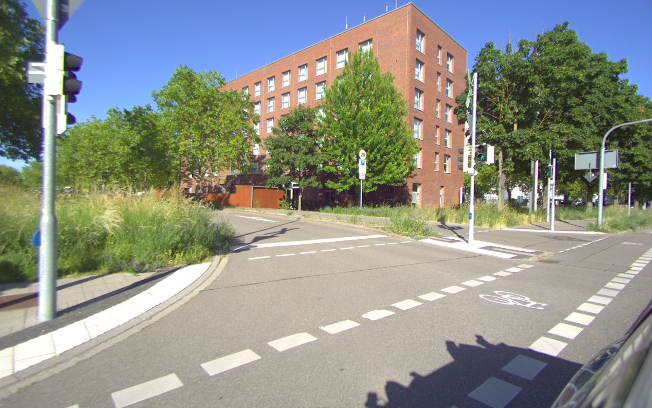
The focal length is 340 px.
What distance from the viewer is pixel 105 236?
7.03m

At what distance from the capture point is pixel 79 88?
13.0ft

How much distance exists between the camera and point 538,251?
9887mm

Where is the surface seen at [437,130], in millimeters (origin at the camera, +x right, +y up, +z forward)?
(13790, 7938, 39955)

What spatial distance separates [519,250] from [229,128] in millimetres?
29830

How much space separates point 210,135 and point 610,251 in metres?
33.7

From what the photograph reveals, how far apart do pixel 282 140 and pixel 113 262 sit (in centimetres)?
2373

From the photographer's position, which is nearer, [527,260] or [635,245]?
[527,260]

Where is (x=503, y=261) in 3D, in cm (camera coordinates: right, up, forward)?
(447, -144, 830)

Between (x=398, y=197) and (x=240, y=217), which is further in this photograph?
(x=398, y=197)

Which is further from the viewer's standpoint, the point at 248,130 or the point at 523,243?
the point at 248,130

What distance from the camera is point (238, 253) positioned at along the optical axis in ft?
25.5

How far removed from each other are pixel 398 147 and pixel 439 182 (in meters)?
16.6

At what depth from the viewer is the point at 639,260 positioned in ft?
28.7

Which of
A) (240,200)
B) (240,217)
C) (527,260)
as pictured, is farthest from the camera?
(240,200)

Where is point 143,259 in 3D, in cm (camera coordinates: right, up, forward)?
(-324, -104, 612)

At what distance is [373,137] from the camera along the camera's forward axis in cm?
2513

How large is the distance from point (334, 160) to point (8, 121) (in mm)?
21282

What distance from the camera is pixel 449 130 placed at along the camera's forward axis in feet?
137

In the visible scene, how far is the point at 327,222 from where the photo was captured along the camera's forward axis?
15.3 m

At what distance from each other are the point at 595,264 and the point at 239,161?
32021 millimetres

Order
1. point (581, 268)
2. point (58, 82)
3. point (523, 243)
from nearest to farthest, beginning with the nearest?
point (58, 82) < point (581, 268) < point (523, 243)

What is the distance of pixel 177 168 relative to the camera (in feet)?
141
